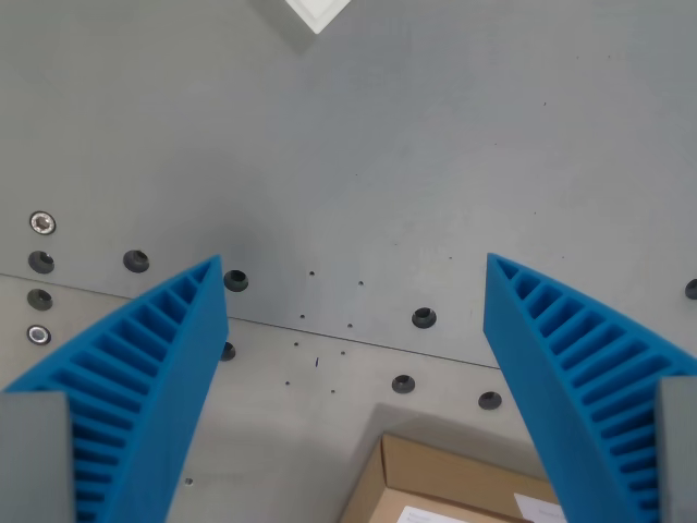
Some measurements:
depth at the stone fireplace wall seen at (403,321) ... not in view
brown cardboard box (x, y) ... (447,485)
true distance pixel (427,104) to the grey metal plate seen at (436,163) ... 4.0 centimeters
